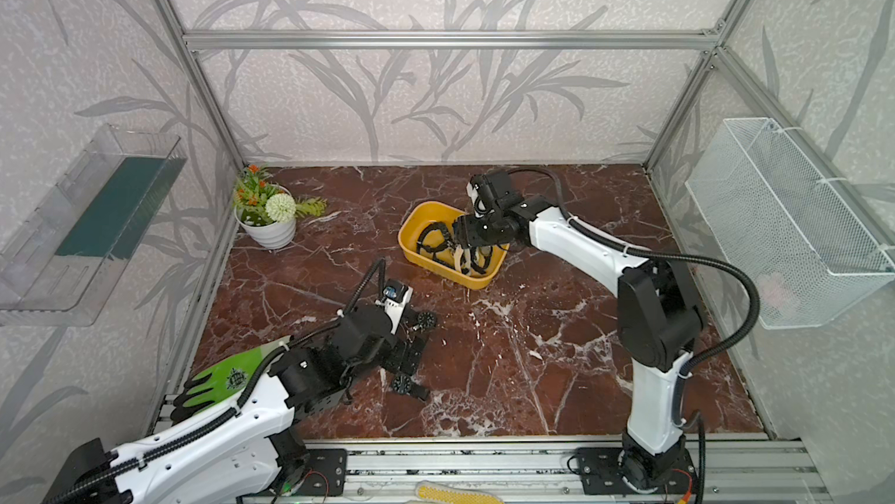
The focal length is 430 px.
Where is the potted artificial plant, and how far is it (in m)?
(265, 211), 0.941 m
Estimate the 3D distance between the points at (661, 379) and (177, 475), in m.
0.57
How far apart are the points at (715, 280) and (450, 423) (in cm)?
70.1
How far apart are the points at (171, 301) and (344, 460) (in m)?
0.52
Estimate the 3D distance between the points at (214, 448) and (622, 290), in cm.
49.8
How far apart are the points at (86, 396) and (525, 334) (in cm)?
80.4
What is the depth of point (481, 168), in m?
1.24
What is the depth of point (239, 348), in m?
0.90
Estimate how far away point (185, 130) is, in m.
1.01
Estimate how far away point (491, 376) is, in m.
0.86
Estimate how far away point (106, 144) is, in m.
0.78
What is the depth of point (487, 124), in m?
1.18
